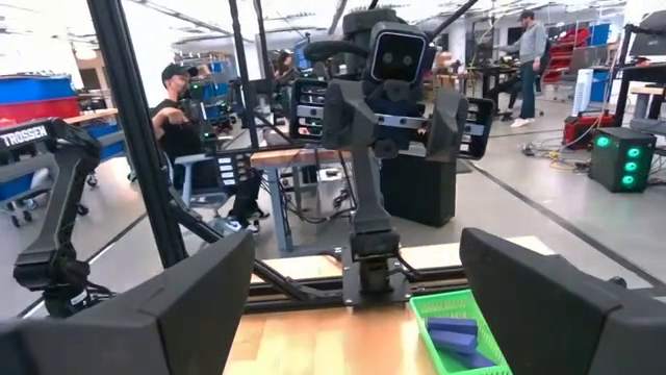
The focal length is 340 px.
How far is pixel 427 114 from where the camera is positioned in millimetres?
315

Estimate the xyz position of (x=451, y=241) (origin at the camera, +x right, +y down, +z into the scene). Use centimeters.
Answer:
(81.9, 38.8, 229.5)

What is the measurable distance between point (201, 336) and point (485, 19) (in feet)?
18.684

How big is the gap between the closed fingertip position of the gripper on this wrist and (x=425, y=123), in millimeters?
228

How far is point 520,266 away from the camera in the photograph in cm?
7.9

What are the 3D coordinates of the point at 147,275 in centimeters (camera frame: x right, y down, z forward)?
(-123.9, 61.1, 223.9)

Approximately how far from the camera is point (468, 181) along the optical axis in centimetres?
337.3

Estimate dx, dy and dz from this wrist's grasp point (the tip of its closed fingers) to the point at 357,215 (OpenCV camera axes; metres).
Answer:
(0.036, 0.036, 0.492)

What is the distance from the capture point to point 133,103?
0.509 meters

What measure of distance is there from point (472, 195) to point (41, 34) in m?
4.897

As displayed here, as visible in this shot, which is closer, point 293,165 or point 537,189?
point 293,165

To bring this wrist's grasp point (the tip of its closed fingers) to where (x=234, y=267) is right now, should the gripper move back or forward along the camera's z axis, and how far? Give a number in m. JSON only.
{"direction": "back", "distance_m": 0.023}

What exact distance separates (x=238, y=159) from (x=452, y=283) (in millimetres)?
1483

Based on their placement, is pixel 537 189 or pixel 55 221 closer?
pixel 55 221

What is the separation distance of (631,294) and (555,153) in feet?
14.639

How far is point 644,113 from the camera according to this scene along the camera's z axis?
3.087m

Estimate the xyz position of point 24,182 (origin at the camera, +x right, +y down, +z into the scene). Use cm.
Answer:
(-272.7, -1.3, 294.7)

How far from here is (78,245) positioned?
2755mm

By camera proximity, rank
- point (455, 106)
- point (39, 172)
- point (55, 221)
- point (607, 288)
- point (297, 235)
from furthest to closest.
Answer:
1. point (39, 172)
2. point (297, 235)
3. point (55, 221)
4. point (455, 106)
5. point (607, 288)

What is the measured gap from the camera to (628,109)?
3437 millimetres

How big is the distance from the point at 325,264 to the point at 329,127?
51.0cm

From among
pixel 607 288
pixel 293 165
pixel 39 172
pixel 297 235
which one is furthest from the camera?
pixel 39 172

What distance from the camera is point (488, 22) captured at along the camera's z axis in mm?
4765

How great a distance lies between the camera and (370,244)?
1.950 feet

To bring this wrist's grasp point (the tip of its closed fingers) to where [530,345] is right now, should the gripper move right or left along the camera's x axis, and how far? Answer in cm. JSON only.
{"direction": "right", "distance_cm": 3.5}

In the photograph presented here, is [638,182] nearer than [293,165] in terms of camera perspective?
No

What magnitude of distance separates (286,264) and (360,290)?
0.689 ft
